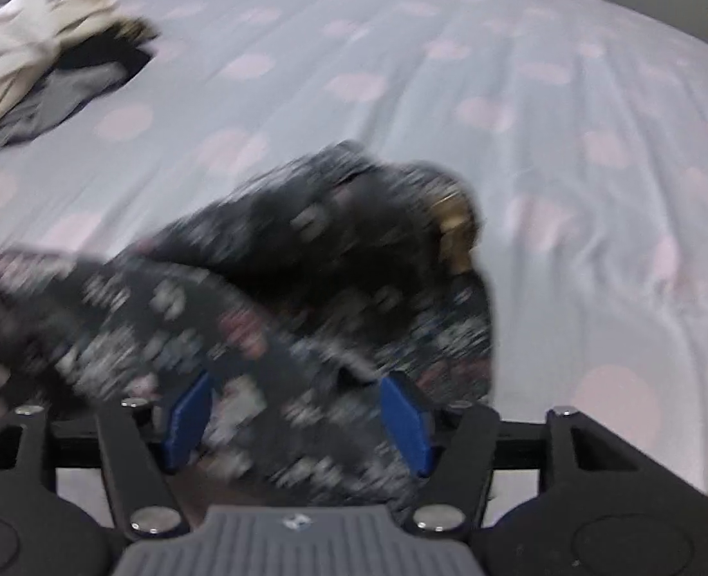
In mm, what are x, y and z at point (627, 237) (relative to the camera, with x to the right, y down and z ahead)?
(249, -43, 391)

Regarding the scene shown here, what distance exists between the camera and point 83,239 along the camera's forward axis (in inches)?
13.96

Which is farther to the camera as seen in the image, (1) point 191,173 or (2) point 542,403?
(1) point 191,173

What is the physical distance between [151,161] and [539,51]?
57.7 centimetres

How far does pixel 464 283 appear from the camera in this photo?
29.5 cm

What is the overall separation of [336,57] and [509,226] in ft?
1.11

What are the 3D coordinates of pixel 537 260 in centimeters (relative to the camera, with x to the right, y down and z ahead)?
(14.5, -2.0, 36.5)

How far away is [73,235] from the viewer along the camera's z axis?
0.36 metres

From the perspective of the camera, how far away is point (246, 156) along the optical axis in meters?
0.43

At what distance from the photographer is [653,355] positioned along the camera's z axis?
12.20 inches

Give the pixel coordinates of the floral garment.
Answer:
(242, 283)

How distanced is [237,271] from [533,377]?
195mm

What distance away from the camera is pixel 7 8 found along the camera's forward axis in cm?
43.8

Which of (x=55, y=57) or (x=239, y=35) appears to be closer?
(x=55, y=57)

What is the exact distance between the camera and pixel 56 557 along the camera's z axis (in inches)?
1.73

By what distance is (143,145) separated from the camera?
0.44 meters

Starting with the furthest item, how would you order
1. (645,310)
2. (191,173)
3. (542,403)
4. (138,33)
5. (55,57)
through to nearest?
(138,33) → (55,57) → (191,173) → (645,310) → (542,403)
